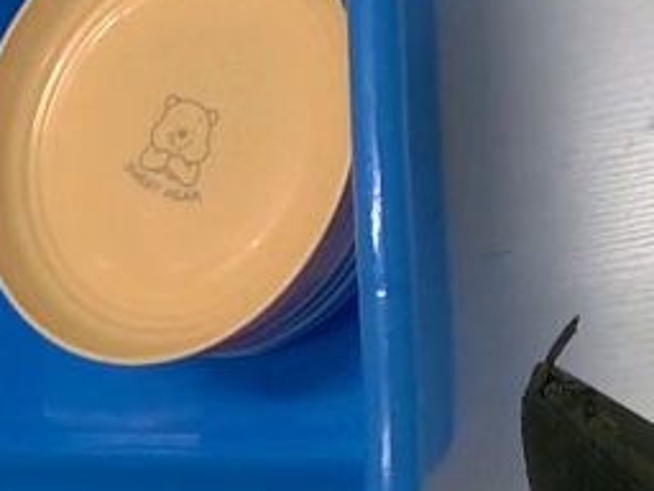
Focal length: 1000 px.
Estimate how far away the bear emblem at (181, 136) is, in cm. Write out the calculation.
Physical size ≈ 3.5 cm
Opposite edges: (165, 175), (197, 102)
Size in the image = sqrt((197 - 165)^2 + (175 - 102)^2) = 80 px
Depth = focal length * physical size / size in the image = 1000 * 3.5 / 80 = 43.8 cm
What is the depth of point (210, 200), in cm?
42.7
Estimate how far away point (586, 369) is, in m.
0.40
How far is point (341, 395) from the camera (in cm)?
45.7
